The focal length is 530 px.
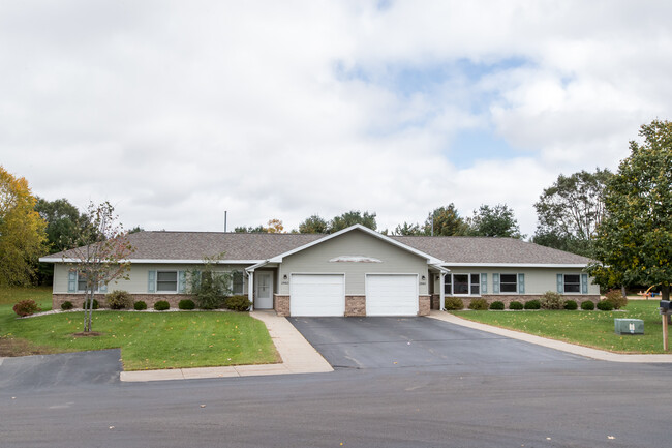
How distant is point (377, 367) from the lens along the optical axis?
13250 mm

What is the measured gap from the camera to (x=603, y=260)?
24.2 meters

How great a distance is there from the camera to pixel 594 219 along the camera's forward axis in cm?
6500

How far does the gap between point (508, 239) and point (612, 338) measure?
19820 millimetres

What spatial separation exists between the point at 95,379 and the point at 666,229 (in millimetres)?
22019

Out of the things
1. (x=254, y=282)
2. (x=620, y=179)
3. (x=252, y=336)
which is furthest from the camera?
(x=254, y=282)

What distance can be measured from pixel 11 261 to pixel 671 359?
47387 millimetres

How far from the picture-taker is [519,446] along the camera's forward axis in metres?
7.03

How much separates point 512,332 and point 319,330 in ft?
24.1

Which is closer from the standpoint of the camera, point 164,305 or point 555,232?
point 164,305

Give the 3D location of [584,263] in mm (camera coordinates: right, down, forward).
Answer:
(15184, 2399, 32219)

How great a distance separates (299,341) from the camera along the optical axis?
17469mm

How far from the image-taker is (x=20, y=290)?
53.1 m

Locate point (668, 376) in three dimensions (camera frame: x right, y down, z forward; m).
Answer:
(7.63, 3.49, 12.12)

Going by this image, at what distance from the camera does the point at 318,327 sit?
21453 millimetres

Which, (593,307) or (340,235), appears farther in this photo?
(593,307)

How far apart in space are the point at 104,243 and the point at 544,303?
24.2 meters

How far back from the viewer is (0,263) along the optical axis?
44.6 meters

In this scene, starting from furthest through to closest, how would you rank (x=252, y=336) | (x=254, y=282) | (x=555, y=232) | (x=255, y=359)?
(x=555, y=232) > (x=254, y=282) > (x=252, y=336) > (x=255, y=359)

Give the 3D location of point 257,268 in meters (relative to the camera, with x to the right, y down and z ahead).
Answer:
(-4.31, 2.46, 29.16)

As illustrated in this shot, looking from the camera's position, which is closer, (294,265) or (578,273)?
(294,265)

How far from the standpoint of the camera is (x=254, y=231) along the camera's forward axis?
6588cm

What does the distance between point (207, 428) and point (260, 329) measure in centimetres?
1223
